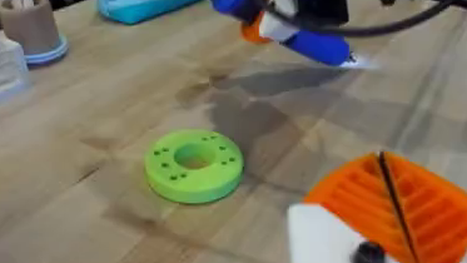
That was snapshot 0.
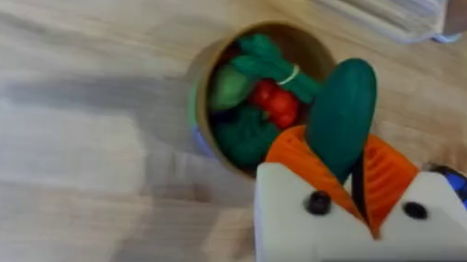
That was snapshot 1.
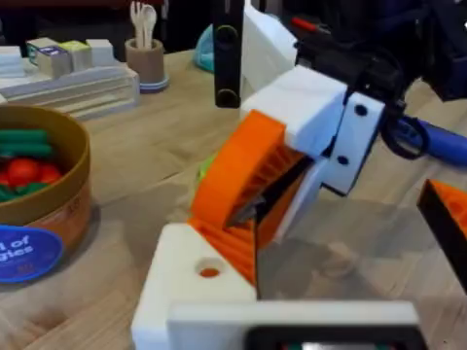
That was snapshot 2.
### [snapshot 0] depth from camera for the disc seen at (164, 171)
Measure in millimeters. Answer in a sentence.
The photo places the disc seen at (164, 171) at a depth of 402 millimetres.

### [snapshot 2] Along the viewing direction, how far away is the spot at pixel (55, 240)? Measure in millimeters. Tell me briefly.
The spot at pixel (55, 240) sits 289 millimetres from the camera.

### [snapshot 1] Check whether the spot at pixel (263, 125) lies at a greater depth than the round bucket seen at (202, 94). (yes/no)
Yes.

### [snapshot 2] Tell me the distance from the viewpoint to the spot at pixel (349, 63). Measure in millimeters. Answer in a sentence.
The distance between the lens and the spot at pixel (349, 63) is 191 millimetres.

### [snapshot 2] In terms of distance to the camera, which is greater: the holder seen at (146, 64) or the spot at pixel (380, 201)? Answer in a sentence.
Of the holder seen at (146, 64) and the spot at pixel (380, 201), the one with the larger depth is the holder seen at (146, 64).

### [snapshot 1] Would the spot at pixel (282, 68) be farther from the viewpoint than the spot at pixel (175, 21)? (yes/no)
No.

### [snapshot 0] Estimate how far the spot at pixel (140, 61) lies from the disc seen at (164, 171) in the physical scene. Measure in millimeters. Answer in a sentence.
The distance separating the disc seen at (164, 171) and the spot at pixel (140, 61) is roughly 241 millimetres.

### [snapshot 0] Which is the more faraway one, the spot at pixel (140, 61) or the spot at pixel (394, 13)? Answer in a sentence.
Of the spot at pixel (140, 61) and the spot at pixel (394, 13), the one sitting further away is the spot at pixel (394, 13).

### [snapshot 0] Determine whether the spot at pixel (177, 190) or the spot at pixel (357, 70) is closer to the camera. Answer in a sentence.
Between the spot at pixel (177, 190) and the spot at pixel (357, 70), the lens is nearest to the spot at pixel (177, 190).

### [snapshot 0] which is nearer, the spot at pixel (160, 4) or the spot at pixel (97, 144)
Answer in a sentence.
Between the spot at pixel (97, 144) and the spot at pixel (160, 4), the nearer to the camera turns out to be the spot at pixel (97, 144).

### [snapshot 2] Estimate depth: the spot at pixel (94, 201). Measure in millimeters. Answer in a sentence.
Along the camera's viewing axis, the spot at pixel (94, 201) is 390 millimetres out.

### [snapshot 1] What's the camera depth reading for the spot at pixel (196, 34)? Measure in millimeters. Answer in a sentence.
From the lens, the spot at pixel (196, 34) is about 354 millimetres away.

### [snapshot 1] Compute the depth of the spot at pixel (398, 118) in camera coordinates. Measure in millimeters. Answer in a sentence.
The distance from the camera to the spot at pixel (398, 118) is 459 millimetres.

